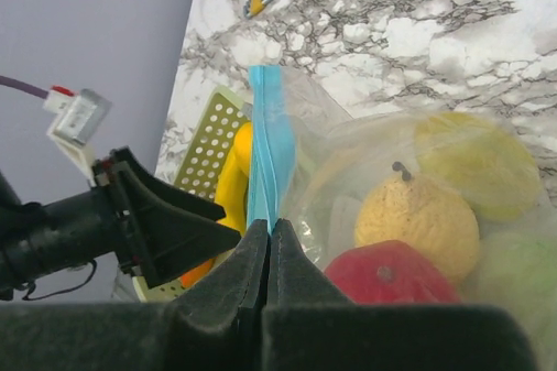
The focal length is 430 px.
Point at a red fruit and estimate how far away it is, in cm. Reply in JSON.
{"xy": [388, 273], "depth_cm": 18.5}
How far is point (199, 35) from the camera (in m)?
0.706
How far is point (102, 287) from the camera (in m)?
0.792
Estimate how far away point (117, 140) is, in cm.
75.1
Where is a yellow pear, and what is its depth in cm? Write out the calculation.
Position in the image: (421, 218)
Edges: (364, 200), (479, 244)
Apparent span = sqrt((479 - 364)**2 + (244 - 200)**2) = 123 px
Real span ~ 6.7 cm
Distance = focal length * real span / apparent span = 430 * 6.7 / 123 = 23.4 cm
